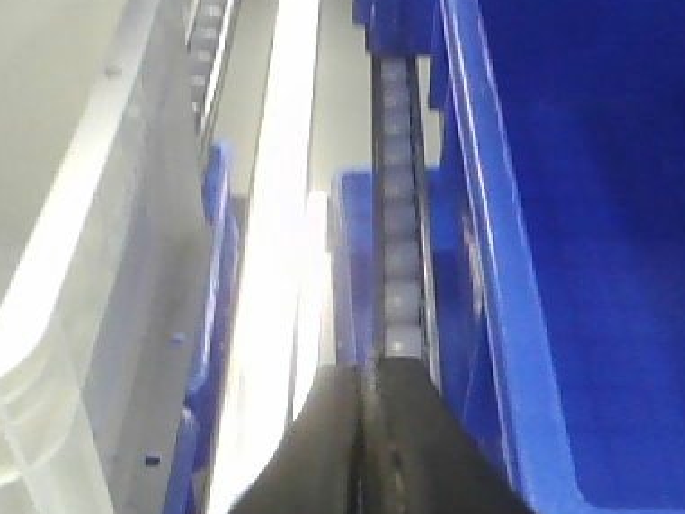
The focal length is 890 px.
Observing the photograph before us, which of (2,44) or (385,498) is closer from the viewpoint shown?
(385,498)

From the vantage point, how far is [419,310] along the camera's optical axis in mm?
570

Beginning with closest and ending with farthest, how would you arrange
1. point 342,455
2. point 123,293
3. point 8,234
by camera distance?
1. point 342,455
2. point 123,293
3. point 8,234

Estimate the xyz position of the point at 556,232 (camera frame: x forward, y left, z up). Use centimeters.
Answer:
(62.1, -15.1, 1.7)

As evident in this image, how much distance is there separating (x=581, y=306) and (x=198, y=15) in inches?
19.22

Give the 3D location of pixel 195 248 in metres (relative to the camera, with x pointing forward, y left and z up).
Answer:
(0.531, 0.088, 0.005)

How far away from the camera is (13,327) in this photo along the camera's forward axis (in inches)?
10.18

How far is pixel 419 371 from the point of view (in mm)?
107

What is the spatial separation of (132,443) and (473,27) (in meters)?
0.280

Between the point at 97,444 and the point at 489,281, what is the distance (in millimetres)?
167

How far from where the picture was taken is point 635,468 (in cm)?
48.2

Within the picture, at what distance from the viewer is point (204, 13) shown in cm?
86.6

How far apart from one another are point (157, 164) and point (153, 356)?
11.2 cm

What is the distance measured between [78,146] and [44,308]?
0.250 ft

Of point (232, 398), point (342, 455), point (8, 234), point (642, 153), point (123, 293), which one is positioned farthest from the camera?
point (642, 153)

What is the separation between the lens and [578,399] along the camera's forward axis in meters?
0.513

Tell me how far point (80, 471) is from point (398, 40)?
549 millimetres

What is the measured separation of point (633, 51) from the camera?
69.2 centimetres

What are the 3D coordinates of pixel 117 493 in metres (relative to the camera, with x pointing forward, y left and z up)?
(0.406, 0.099, -0.104)

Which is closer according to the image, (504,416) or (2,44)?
(504,416)

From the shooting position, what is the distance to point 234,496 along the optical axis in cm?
41.8

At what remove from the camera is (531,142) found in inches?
27.74

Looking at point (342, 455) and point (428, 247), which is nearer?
point (342, 455)
